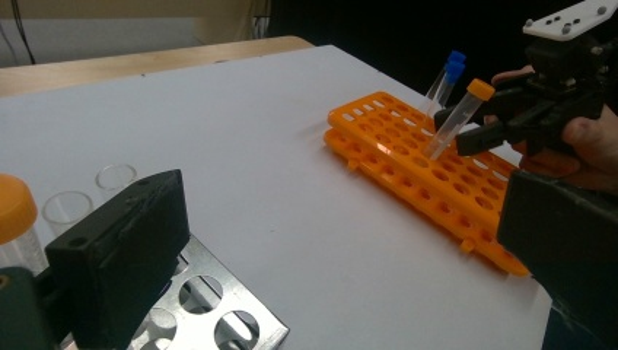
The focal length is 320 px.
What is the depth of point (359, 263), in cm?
26.6
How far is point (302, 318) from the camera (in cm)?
22.0
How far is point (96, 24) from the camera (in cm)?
197.4
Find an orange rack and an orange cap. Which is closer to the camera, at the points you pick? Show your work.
Orange rack: at (451, 185), depth ≈ 29.6 cm
Orange cap: at (18, 207), depth ≈ 9.4 cm
Depths: 9.4 < 29.6
Answer: orange cap
